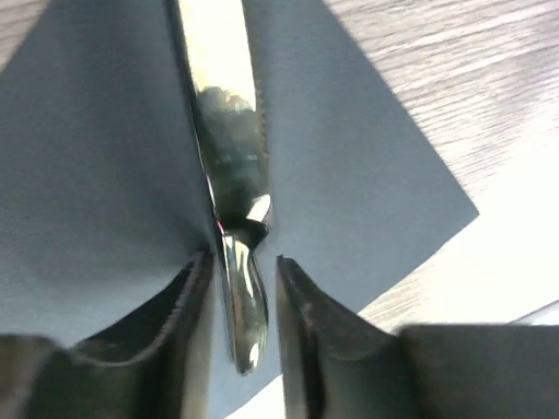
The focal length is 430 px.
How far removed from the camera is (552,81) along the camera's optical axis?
0.554ft

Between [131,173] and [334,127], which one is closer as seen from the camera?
[131,173]

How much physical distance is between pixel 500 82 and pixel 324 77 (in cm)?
7.5

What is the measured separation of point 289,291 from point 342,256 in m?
0.088

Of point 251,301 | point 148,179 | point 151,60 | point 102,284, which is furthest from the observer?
point 251,301

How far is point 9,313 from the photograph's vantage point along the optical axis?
0.128 metres

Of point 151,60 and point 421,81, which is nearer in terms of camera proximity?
point 151,60

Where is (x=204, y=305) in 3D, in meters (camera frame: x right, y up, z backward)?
(-0.020, -0.025, -0.111)

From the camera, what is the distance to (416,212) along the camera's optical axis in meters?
0.192

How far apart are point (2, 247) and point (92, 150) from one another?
39 millimetres

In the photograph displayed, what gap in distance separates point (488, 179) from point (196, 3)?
16.1 cm

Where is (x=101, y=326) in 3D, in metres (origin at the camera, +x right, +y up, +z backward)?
(-0.065, -0.043, -0.152)

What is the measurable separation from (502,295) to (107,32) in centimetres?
33.7

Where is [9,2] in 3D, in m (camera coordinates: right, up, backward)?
(-0.050, 0.038, -0.076)

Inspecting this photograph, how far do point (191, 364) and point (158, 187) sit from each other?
0.052m

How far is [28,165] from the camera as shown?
99mm

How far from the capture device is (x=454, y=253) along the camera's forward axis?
0.239m

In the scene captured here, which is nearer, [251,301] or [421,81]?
[421,81]

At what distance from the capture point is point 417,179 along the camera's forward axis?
174mm

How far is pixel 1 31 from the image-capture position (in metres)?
0.078

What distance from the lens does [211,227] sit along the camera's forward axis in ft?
0.459

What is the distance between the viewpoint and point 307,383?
7.0 cm

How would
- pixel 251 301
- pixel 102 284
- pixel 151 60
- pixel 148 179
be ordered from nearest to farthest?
pixel 151 60 < pixel 148 179 < pixel 102 284 < pixel 251 301
